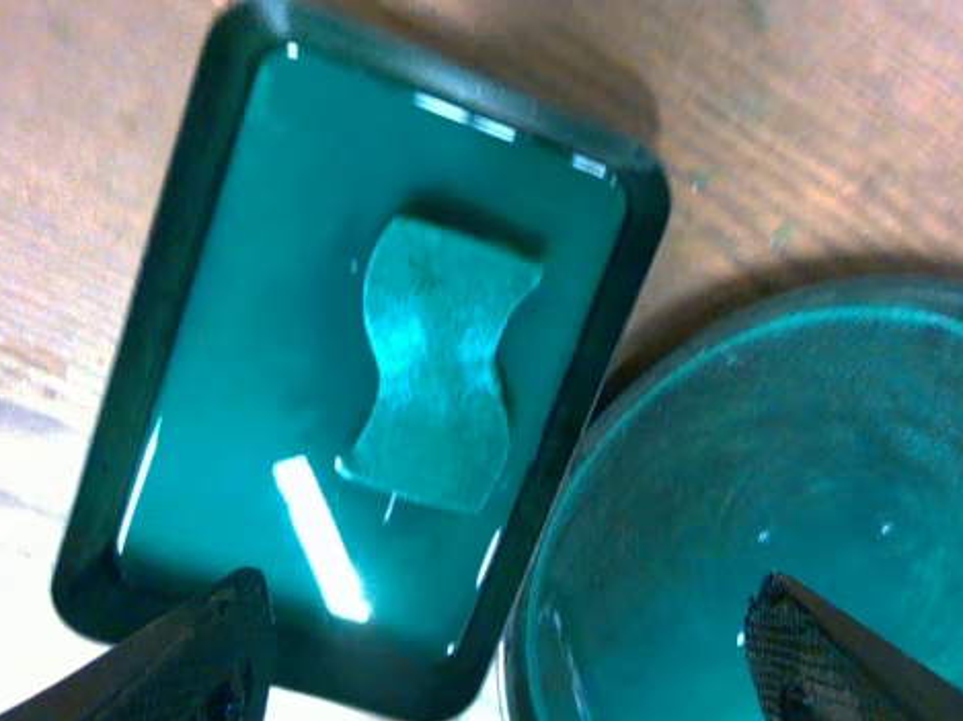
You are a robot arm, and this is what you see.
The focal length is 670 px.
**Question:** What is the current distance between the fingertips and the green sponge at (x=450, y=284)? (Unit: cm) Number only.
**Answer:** 19.5

